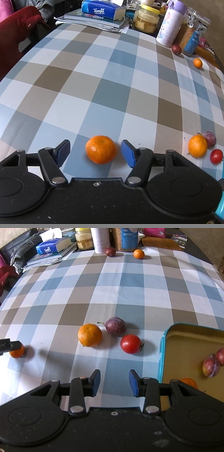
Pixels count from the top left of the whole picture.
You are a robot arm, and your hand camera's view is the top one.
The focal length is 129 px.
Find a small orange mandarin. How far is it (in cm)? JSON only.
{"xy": [101, 149], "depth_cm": 15.8}
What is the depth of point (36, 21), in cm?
34.1
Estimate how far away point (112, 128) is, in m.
0.211
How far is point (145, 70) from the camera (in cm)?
29.4
